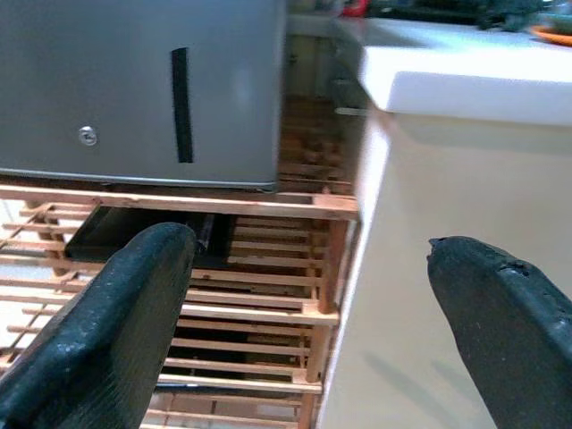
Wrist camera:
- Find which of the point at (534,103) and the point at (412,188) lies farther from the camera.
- the point at (412,188)
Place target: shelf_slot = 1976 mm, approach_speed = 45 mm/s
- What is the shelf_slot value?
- The shelf_slot value is 1976 mm.
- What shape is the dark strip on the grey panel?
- It is a long, narrow vertical rectangle.
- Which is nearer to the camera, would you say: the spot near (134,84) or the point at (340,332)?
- the spot near (134,84)
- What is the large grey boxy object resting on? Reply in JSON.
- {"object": "large grey boxy object", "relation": "on", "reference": "slatted wooden rack"}
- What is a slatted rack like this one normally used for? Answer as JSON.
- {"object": "slatted rack", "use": "holding and storing things"}
